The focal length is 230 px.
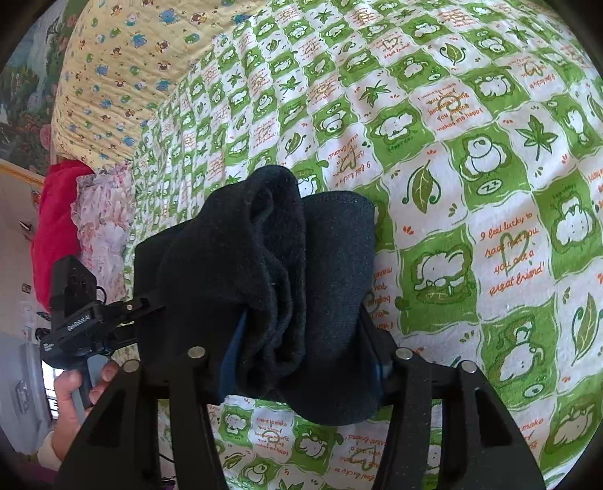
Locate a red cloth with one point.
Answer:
[57,226]

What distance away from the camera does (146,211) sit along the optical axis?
0.415 m

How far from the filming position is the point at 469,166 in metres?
0.091

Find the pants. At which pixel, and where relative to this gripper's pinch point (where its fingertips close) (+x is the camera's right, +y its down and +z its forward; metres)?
[286,264], offset (-0.006, -0.030, -0.029)

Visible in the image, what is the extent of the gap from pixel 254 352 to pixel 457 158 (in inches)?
5.50

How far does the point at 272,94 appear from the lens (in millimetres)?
231

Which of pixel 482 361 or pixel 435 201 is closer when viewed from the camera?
pixel 482 361

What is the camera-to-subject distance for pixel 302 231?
102mm

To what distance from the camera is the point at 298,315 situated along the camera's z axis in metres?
0.096

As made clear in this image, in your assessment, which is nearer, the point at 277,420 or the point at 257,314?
the point at 257,314

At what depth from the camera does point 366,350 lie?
3.22 inches

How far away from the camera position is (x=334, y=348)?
0.094 m

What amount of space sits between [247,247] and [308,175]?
9.7 cm

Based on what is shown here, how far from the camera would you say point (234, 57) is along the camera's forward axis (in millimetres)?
258

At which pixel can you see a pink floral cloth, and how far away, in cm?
(106, 226), 46.0 cm

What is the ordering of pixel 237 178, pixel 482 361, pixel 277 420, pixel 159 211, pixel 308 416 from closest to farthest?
1. pixel 482 361
2. pixel 308 416
3. pixel 277 420
4. pixel 237 178
5. pixel 159 211

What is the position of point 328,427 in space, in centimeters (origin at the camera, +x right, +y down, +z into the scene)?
(1.9, 11.7, 11.8)

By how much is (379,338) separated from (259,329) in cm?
5.0

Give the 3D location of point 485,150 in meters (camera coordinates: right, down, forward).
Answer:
(0.098, -0.052, 0.085)

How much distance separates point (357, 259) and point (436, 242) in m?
0.041
